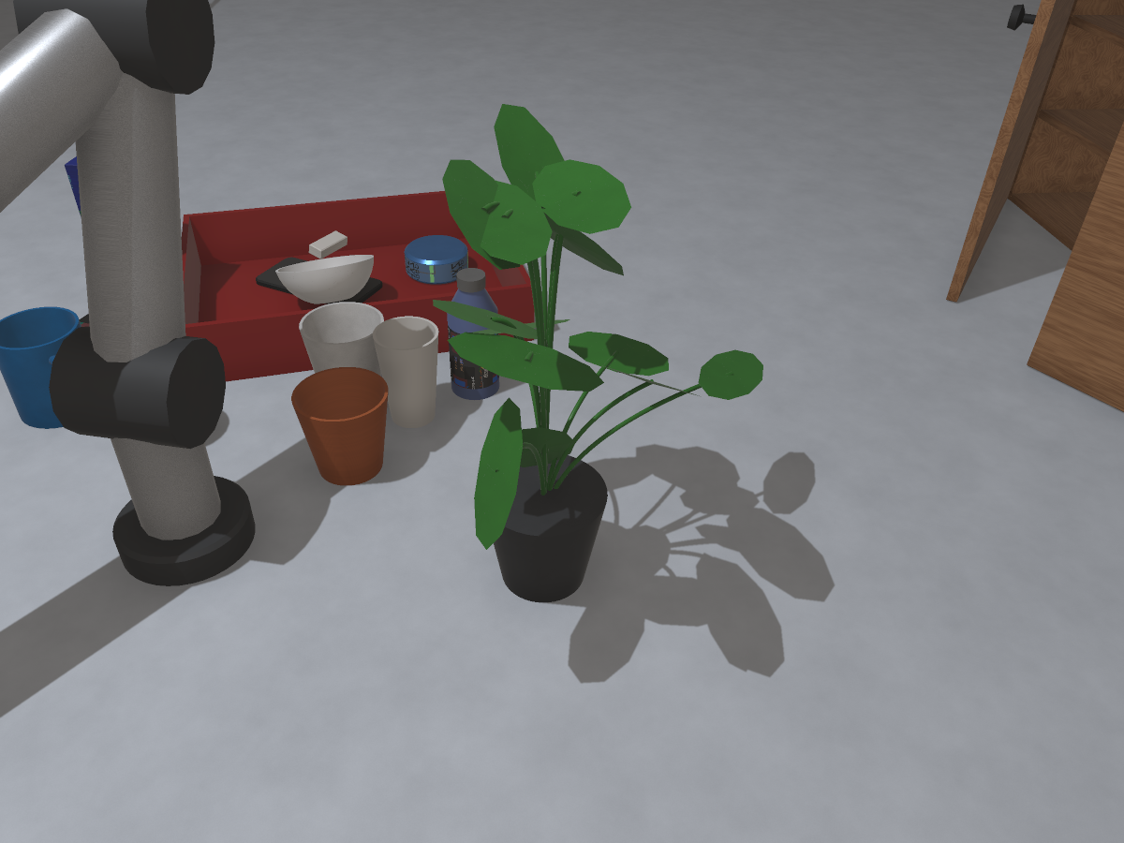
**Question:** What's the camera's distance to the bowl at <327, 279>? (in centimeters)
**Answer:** It's about 107.0 centimetres away.

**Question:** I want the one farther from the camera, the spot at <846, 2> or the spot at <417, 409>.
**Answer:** Looks like the spot at <846, 2>.

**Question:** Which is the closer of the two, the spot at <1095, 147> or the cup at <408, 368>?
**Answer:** The cup at <408, 368> sits closer.

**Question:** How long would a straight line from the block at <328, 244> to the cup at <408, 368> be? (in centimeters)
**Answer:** They're about 35.8 centimetres apart.

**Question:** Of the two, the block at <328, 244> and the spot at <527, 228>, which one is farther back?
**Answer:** The farther one is the block at <328, 244>.

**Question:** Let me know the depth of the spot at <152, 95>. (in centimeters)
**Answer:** Its depth is about 63.2 centimetres.

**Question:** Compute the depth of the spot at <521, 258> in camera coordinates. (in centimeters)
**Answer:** 46.8 centimetres from the camera.

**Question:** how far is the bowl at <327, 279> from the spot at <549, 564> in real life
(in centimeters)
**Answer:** It's about 51.9 centimetres.

